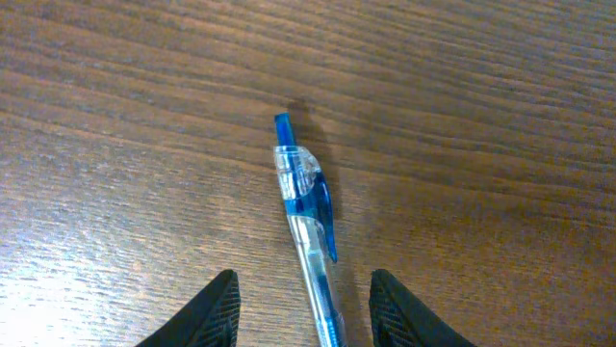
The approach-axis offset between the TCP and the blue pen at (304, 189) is 22 mm.
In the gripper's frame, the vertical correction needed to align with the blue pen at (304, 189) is 21 mm up.
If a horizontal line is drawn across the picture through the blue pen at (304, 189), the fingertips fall below it.
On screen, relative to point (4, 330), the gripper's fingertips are higher.
